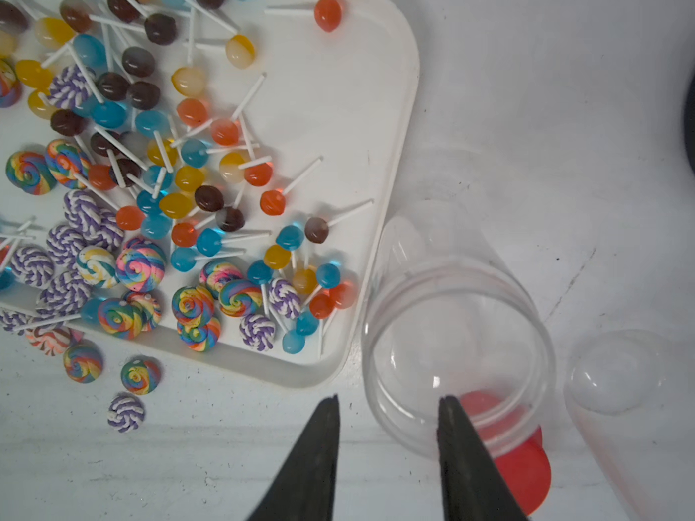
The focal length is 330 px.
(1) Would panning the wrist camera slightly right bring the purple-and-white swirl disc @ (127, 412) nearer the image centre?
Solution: no
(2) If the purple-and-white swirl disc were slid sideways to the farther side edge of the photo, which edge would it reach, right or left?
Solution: right
